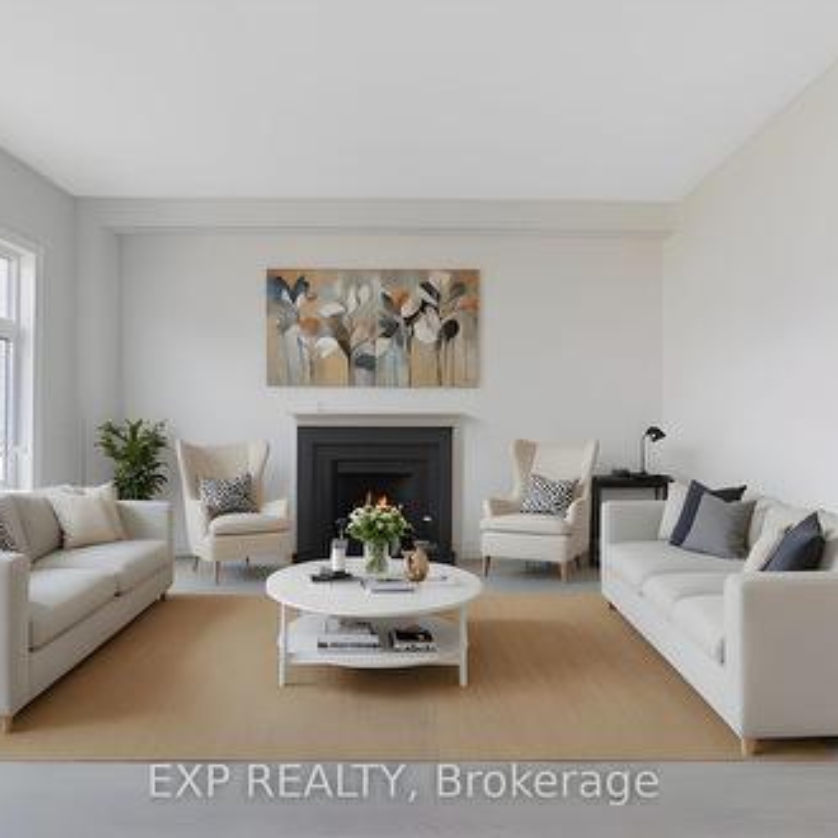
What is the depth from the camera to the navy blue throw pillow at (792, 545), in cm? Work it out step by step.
Edges: (818, 512), (780, 572)
Real size across the line of sight ≈ 30.5 cm
Size in the image = sqrt((818 - 780)^2 + (572 - 512)^2) = 71 px
Focal length ≈ 750 px
Distance from the camera = focal length * real size / size in the image = 750 * 30.5 / 71 = 322.2 cm
